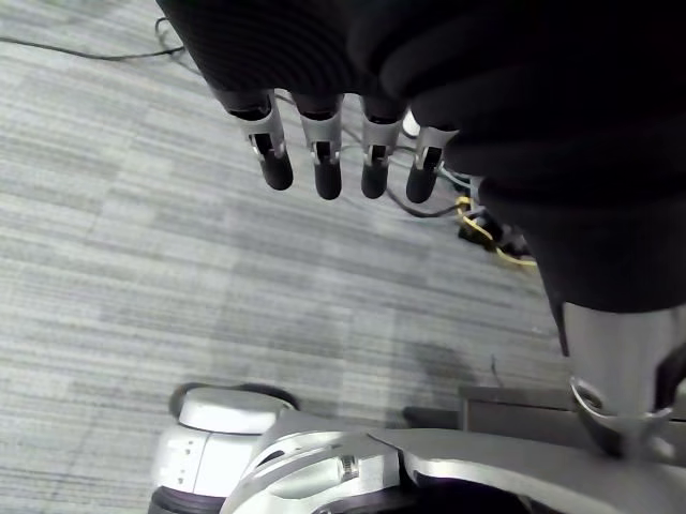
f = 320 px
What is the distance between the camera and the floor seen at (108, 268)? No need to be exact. ~22in.
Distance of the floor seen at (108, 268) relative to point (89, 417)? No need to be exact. ~10in.
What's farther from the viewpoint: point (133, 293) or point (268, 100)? Point (133, 293).
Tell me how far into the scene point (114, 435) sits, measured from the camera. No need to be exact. ~20in.
